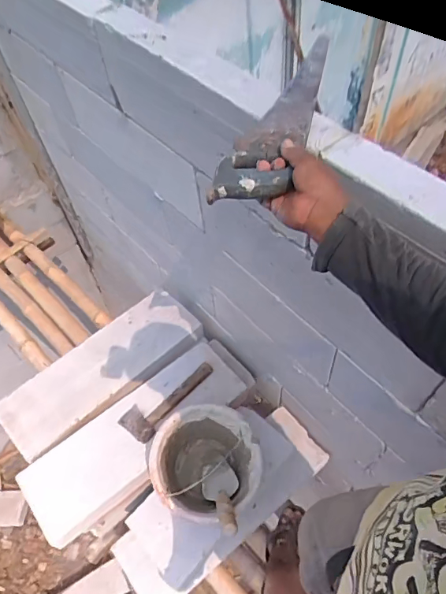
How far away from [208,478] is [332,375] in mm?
411

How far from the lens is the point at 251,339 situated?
52.12 inches

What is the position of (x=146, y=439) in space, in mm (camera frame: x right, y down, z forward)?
(-201, 375, 1194)

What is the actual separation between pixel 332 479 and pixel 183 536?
522 mm

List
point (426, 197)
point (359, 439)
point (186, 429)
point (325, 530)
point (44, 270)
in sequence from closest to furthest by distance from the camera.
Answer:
point (426, 197) < point (325, 530) < point (359, 439) < point (186, 429) < point (44, 270)

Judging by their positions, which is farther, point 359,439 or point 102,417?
point 102,417

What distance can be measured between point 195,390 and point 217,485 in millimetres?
259

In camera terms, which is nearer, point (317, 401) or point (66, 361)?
point (317, 401)

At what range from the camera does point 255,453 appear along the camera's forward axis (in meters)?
1.090

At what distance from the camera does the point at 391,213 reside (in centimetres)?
56.1

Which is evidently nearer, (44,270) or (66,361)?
(66,361)

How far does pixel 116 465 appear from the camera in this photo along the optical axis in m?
1.176

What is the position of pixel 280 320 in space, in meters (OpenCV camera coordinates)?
(0.133, 0.054, 1.055)

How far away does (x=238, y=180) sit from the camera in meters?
0.553

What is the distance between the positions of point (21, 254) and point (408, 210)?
6.502 ft

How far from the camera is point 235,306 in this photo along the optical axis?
1280 millimetres

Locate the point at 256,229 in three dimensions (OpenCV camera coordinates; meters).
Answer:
(0.068, -0.137, 0.920)

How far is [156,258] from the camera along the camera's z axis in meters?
1.647

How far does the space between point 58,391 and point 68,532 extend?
0.366m

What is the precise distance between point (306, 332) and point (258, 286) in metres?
0.155

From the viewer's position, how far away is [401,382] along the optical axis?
807 millimetres

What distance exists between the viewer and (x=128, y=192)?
1450 mm

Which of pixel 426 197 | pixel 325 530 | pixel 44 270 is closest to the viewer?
pixel 426 197
